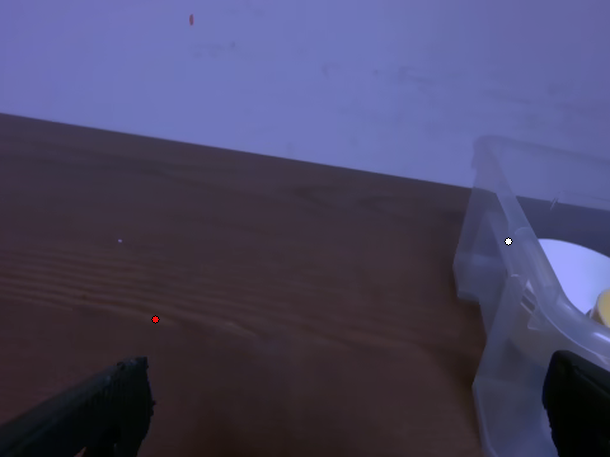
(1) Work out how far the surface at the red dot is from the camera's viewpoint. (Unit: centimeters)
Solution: Estimated at 32.8cm.
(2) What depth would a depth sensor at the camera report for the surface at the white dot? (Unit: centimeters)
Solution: Close to 24.5cm.
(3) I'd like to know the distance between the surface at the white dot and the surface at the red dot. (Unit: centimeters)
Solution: It's about 26.2cm.
